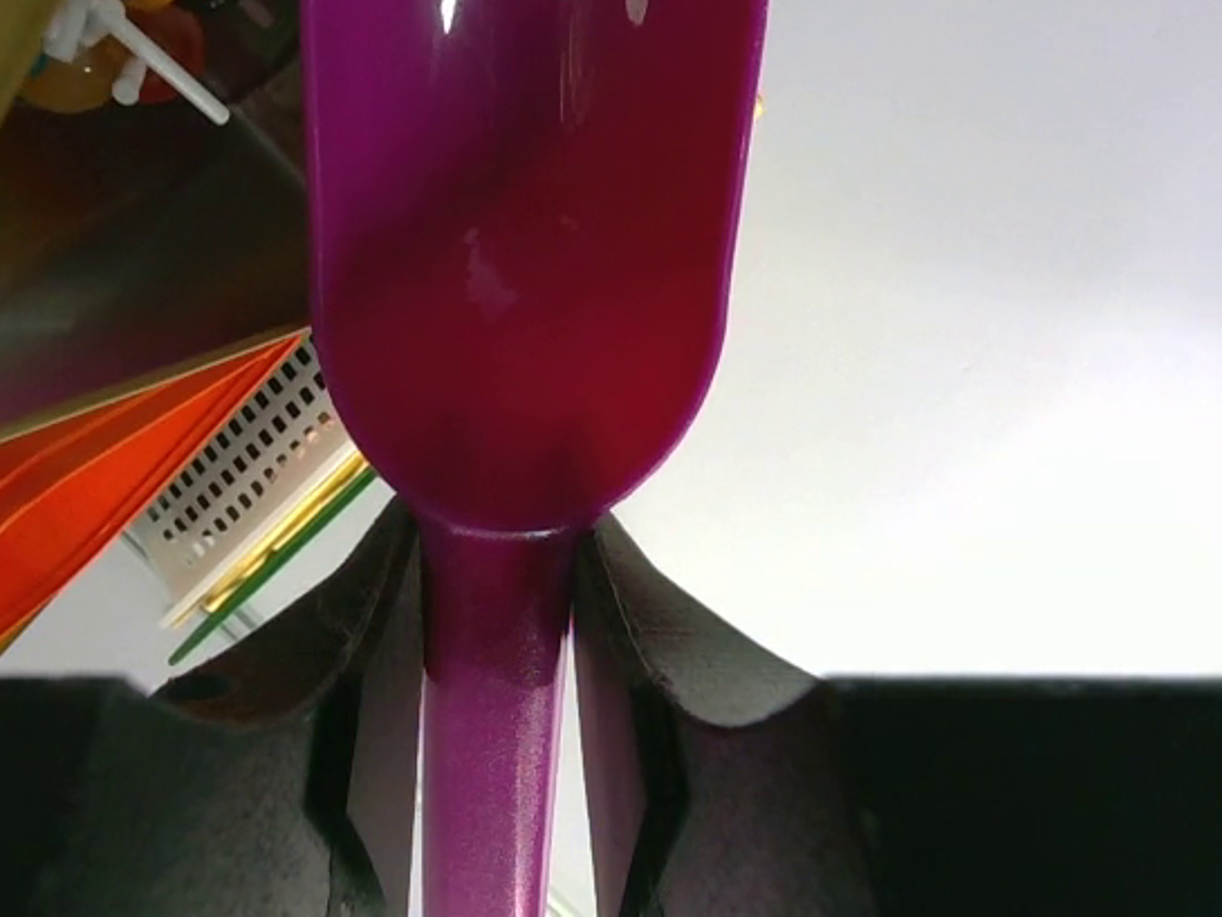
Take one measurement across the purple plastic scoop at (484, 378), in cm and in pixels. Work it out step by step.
Physical span ≈ 5.3 cm
Edge pixels: (328, 378), (709, 378)
Apparent span = 709 - 328 = 381 px
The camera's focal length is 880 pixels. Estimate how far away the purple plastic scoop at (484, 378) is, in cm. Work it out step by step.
Distance from the camera = focal length × physical span / apparent span = 880 × 5.3 / 381 = 12.2 cm
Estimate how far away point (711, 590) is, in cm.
68.8
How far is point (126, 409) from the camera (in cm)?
23.1
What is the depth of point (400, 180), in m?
0.12
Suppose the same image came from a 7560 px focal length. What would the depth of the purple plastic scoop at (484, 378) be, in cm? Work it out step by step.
Distance from the camera = focal length × physical span / apparent span = 7560 × 5.3 / 381 = 105.2 cm
